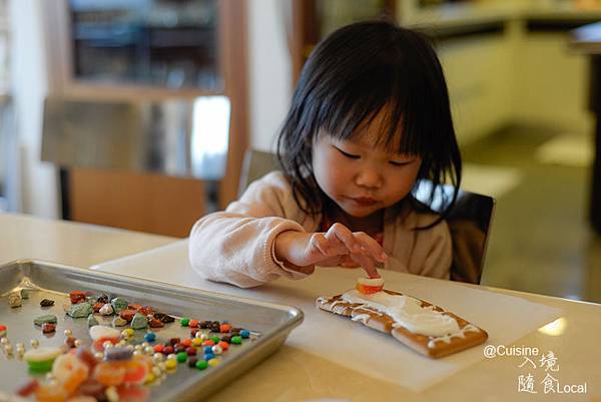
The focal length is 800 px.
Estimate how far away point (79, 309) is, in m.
0.792
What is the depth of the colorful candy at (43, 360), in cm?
65.7
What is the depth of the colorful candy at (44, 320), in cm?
77.9
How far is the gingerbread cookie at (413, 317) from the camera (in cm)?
77.3
